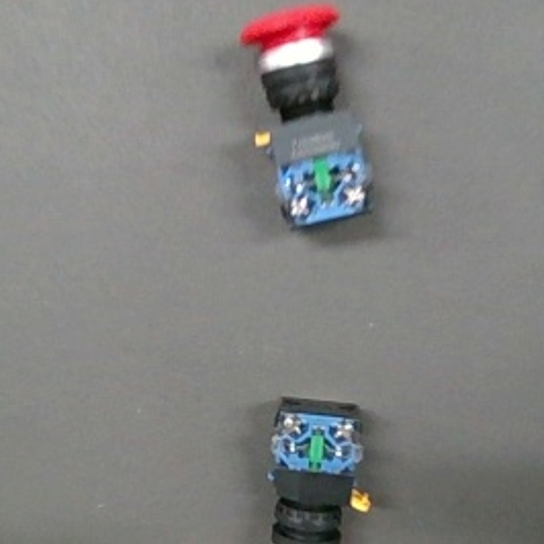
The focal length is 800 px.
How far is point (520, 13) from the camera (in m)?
0.312
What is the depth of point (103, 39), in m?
0.315
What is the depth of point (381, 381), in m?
0.341
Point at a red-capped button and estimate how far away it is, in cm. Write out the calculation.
Pixel: (283, 27)
Endpoints: (240, 38), (339, 13)
Size in the image = √((339 − 240)² + (38 − 13)²) = 102 px
Physical size ≈ 3.7 cm
Depth = focal length × physical size ÷ size in the image = 800 × 3.7 ÷ 102 = 29.0 cm
